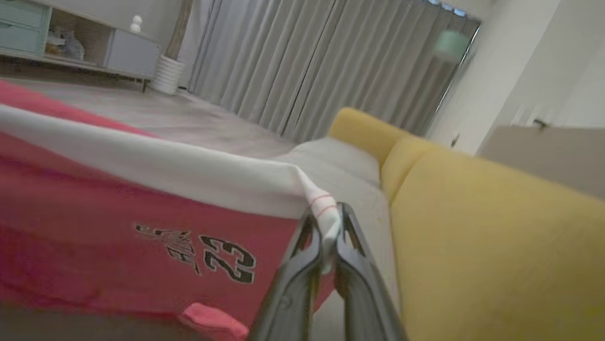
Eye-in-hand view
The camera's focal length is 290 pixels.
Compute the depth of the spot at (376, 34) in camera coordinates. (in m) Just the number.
3.32
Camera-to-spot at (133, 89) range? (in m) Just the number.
2.84
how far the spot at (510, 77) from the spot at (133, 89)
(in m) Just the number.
2.99
